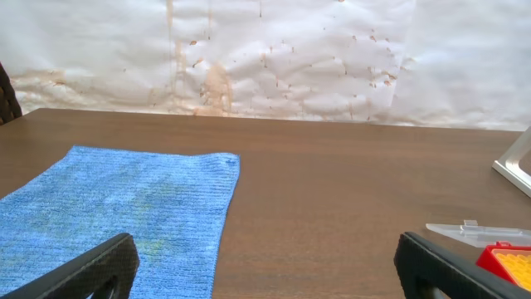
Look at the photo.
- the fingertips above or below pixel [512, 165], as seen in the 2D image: below
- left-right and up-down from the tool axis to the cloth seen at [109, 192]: left by 0.228 m, down by 0.148 m
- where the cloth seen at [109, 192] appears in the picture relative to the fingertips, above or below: above
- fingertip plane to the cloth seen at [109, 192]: 0.228 m
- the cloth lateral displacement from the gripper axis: left by 0.228 m
